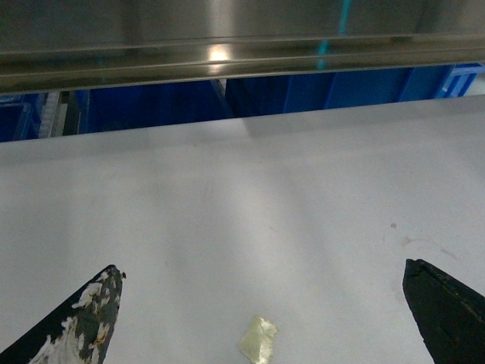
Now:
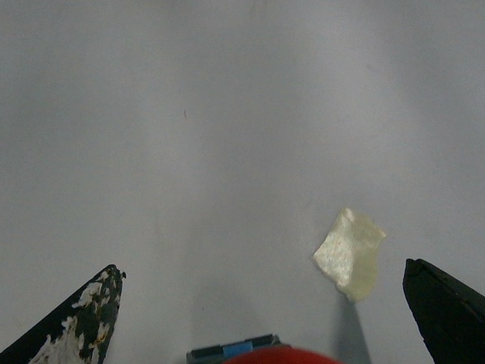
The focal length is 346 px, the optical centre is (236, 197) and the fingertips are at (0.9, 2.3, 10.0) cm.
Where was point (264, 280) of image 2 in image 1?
[210, 359]
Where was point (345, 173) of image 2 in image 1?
[257, 294]
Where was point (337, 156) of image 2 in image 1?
[252, 283]
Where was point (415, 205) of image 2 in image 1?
[296, 312]
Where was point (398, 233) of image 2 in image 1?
[285, 329]
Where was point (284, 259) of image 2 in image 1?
[221, 347]
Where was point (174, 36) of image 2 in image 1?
[159, 213]
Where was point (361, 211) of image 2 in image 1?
[265, 316]
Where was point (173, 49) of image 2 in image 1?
[158, 221]
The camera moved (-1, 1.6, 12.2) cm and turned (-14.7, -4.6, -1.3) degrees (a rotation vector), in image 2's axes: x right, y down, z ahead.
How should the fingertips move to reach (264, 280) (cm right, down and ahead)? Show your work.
Same point in image 1: (210, 359)
Lens distortion: small
Without the rotation = (210, 359) rotated by (14.7, 4.6, 1.3) degrees = (237, 260)
Parallax in x = 237 - 264 = -27 px
Pixels from centre = 237 - 236 = 1 px
Depth = (focal length * move right - pixels from centre * move ahead) / parallax = (346 * (-1) - 1 * 12.2) / (-27) = (-346 - 12.2) / (-27) = -358.2 / (-27) = 13.3 cm
Right of the camera = (x - centre x) * depth / focal length = (264 - 236) * 13.3 / 346 = 1.1 cm
Down from the camera = (y - centre y) * depth / focal length = (280 - 197) * 13.3 / 346 = 3.2 cm
From the fingertips = (right, down, depth) - fingertips = (1.1, 3.2, 13.3) - (0.9, 2.3, 10.0) = (0.2, 0.9, 3.3) cm
Between the fingers? no
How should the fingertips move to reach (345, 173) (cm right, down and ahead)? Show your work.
Same point in image 1: (257, 294)
Lens distortion: small
Without the rotation = (257, 294) rotated by (14.7, 4.6, 1.3) degrees = (283, 204)
Parallax in x = 283 - 345 = -62 px
Pixels from centre = 283 - 236 = 47 px
Depth = (focal length * move right - pixels from centre * move ahead) / parallax = (346 * (-1) - 47 * 12.2) / (-62) = (-346 - 573.4) / (-62) = -919.4 / (-62) = 14.8 cm
Right of the camera = (x - centre x) * depth / focal length = (345 - 236) * 14.8 / 346 = 4.7 cm
Down from the camera = (y - centre y) * depth / focal length = (173 - 197) * 14.8 / 346 = -1.0 cm
From the fingertips = (right, down, depth) - fingertips = (4.7, -1.0, 14.8) - (0.9, 2.3, 10.0) = (3.8, -3.3, 4.8) cm
Between the fingers? no
